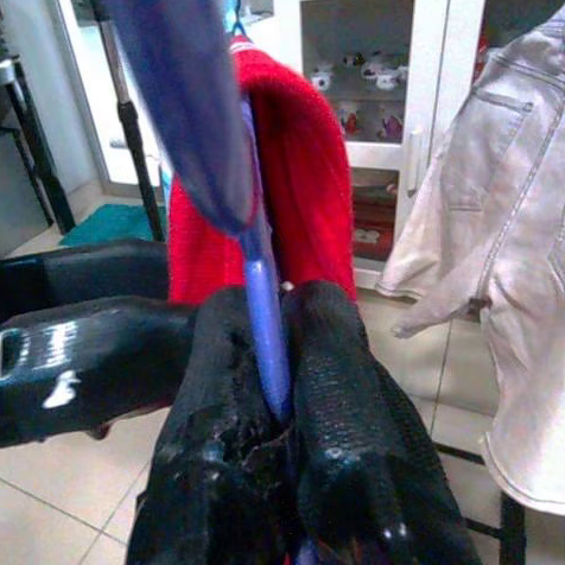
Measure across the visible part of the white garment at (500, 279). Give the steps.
Actual size: about 45.3 cm
Opposite edges: (500, 52), (500, 486)
Size in the image = 486 - 52 = 434 px
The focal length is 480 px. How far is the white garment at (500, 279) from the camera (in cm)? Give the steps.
Distance = focal length * actual size / size in the image = 480 * 45.3 / 434 = 50.1 cm
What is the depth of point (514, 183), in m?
0.519
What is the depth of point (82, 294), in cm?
14.1
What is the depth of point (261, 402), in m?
0.065
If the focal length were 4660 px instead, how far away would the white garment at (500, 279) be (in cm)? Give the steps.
Distance = focal length * actual size / size in the image = 4660 * 45.3 / 434 = 486.4 cm
